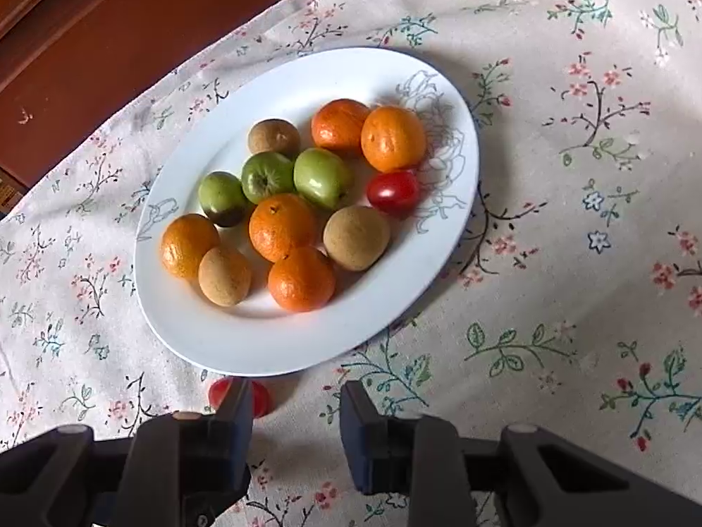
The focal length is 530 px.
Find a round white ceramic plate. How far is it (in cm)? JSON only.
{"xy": [252, 337], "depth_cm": 24.2}
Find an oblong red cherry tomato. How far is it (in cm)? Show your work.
Pixel: (397, 190)
Edge pixels: (366, 194), (421, 194)
Size in the image = 421 − 366 = 55 px
Physical size ≈ 2.5 cm
Distance from the camera = focal length × physical size ÷ size in the image = 530 × 2.5 ÷ 55 = 24.1 cm
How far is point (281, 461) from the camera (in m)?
0.216
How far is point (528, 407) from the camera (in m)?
0.173
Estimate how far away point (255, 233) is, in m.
0.249
